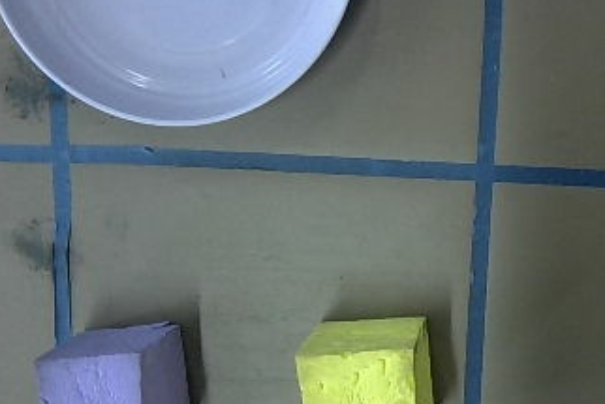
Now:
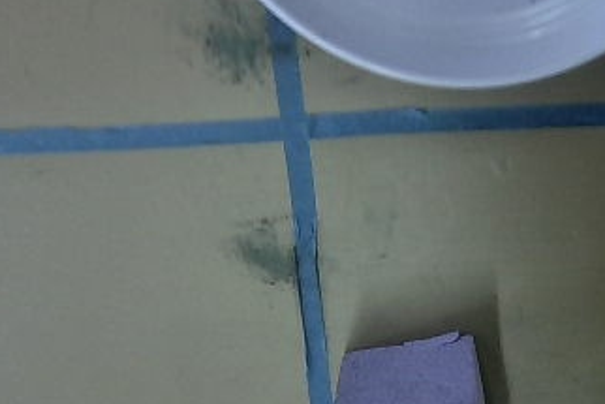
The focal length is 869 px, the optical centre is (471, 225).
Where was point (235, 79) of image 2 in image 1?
[22, 116]
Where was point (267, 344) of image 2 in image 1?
[28, 317]
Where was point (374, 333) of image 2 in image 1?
[107, 317]
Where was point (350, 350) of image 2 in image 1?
[88, 328]
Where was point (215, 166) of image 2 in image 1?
[2, 176]
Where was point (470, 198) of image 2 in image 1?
[181, 216]
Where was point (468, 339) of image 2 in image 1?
[175, 327]
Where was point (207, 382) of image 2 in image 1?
out of view
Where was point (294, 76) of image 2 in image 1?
[63, 116]
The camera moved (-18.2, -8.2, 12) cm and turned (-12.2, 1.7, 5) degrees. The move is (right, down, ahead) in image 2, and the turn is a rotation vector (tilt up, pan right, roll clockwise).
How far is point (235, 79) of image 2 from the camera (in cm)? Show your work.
Match in image 1: (22, 116)
Lens distortion: small
Corrected for the turn = (22, 116) rotated by (12.2, -1.7, -5) degrees = (-50, -39)
Shift in x = -50 - 235 = -285 px
Pixels from centre = -50 - 471 = -521 px
Depth = (focal length * move right - pixels from centre * move ahead) / shift = (869 * (-18.2) - (-521) * 12) / (-285) = (-15815.8 - (-6252)) / (-285) = -9563.8 / (-285) = 33.6 cm
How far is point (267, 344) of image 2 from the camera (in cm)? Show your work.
Match in image 1: (28, 317)
Lens distortion: small
Corrected for the turn = (28, 317) rotated by (12.2, -1.7, -5) degrees = (-1, 171)
Shift in x = -1 - 267 = -268 px
Pixels from centre = -1 - 471 = -472 px
Depth = (focal length * move right - pixels from centre * move ahead) / shift = (869 * (-18.2) - (-472) * 12) / (-268) = (-15815.8 - (-5664)) / (-268) = -10151.8 / (-268) = 37.9 cm
